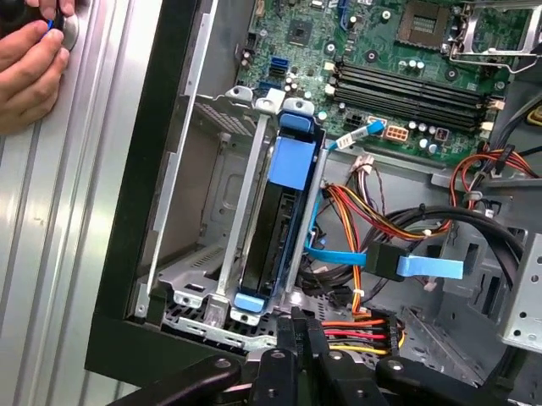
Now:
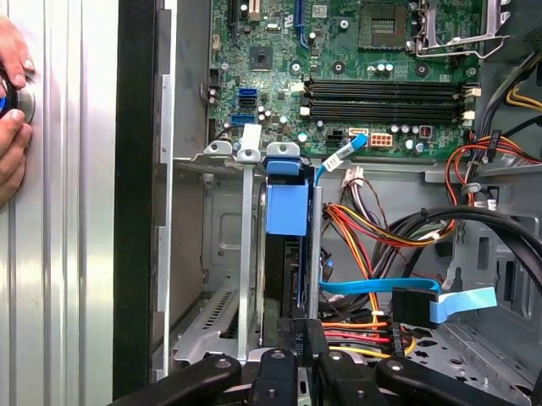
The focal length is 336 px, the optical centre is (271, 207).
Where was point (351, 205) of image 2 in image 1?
[354, 189]
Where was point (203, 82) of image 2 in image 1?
[240, 43]
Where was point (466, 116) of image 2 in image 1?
[484, 126]
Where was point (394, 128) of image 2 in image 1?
[411, 125]
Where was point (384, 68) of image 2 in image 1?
[416, 65]
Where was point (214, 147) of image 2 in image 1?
[236, 91]
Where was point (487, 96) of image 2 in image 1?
[510, 113]
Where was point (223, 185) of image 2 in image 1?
[237, 148]
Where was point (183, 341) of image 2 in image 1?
[170, 270]
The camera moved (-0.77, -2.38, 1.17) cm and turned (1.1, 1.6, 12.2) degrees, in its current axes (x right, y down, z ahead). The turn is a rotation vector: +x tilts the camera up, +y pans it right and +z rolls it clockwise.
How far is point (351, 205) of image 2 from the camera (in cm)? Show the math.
Same point in image 1: (354, 189)
Lens distortion: small
Without the rotation = (354, 189) rotated by (-1.1, -1.6, -12.2) degrees = (339, 180)
Disparity in y = 180 − 205 = -25 px
Pixels from centre = 180 − 207 = -27 px
Depth = (focal length × move down − pixels from centre × move ahead) ÷ disparity = (336 × (-2.38) − (-27) × 1.17) ÷ (-25) = (-799.68 − (-31.59)) ÷ (-25) = -768.09 ÷ (-25) = 30.7 cm
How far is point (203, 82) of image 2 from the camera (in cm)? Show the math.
Same point in image 1: (240, 43)
Lens distortion: small
Without the rotation = (240, 43) rotated by (-1.1, -1.6, -12.2) degrees = (198, 61)
Disparity in y = 61 − 82 = -21 px
Pixels from centre = 61 − 207 = -146 px
Depth = (focal length × move down − pixels from centre × move ahead) ÷ disparity = (336 × (-2.38) − (-146) × 1.17) ÷ (-21) = (-799.68 − (-170.82)) ÷ (-21) = -628.86 ÷ (-21) = 29.9 cm
